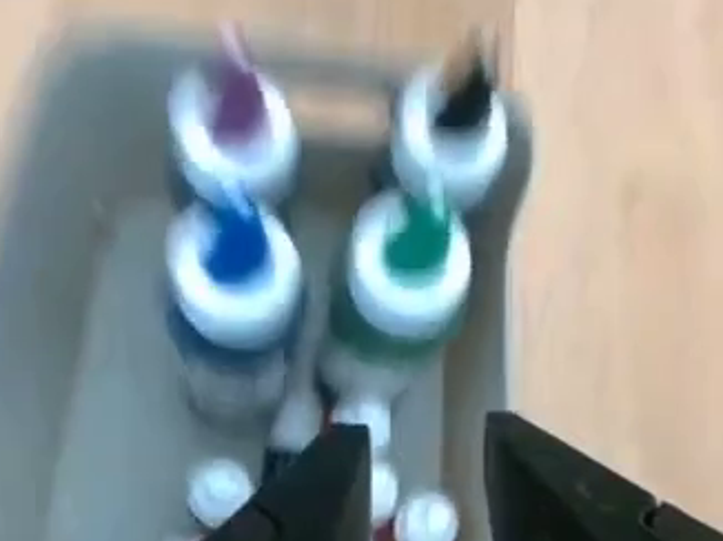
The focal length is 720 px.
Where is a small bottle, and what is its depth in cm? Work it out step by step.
Location: (229, 111)
Endpoints: (169, 117), (293, 117)
Size in pixels = 293 - 169 = 124 px
Physical size ≈ 2.8 cm
Distance = focal length × physical size / size in pixels = 720 × 2.8 / 124 = 16.3 cm
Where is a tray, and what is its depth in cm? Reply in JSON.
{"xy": [67, 444], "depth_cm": 22.7}
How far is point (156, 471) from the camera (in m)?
0.228
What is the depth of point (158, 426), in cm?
23.3
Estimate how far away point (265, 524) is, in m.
0.070
